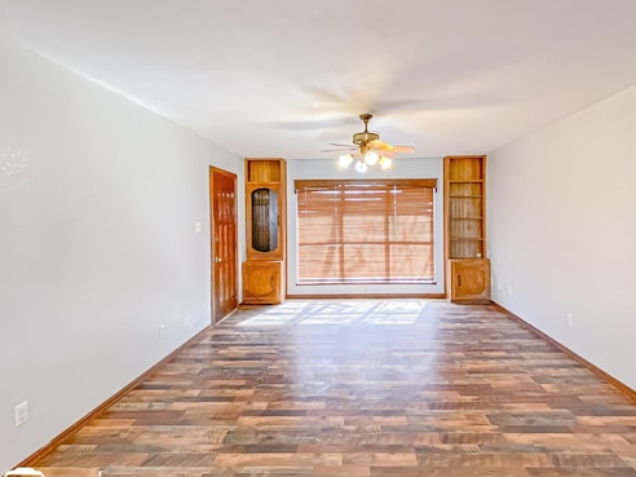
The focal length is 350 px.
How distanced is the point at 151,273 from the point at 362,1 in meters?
2.96

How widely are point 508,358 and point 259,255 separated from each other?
4.06 metres

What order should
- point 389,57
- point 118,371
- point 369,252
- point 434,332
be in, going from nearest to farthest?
point 389,57, point 118,371, point 434,332, point 369,252

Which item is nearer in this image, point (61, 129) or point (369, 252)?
point (61, 129)

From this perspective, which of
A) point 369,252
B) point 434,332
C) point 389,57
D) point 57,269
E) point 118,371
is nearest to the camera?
point 389,57

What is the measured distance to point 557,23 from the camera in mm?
1633

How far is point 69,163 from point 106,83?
67 cm

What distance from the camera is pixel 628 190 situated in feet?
8.23

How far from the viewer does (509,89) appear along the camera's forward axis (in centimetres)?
256

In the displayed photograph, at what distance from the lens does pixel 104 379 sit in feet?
9.51

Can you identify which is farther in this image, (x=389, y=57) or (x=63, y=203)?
(x=63, y=203)

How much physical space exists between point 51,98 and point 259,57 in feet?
4.42

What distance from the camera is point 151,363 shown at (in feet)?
11.5

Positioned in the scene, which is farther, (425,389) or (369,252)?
(369,252)

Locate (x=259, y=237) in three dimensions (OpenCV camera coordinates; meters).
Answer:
(-0.95, -0.04, 6.14)

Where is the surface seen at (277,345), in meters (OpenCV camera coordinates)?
(-0.42, 1.18, 4.07)

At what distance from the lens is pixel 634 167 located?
8.02ft

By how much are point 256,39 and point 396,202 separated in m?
4.39

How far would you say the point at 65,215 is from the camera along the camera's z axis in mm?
2514

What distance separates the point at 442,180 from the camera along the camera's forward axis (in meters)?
5.74

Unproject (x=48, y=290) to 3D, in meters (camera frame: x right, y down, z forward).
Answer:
(-1.64, 0.31, 2.40)

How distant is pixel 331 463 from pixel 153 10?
2.58m

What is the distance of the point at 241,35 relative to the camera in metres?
1.89
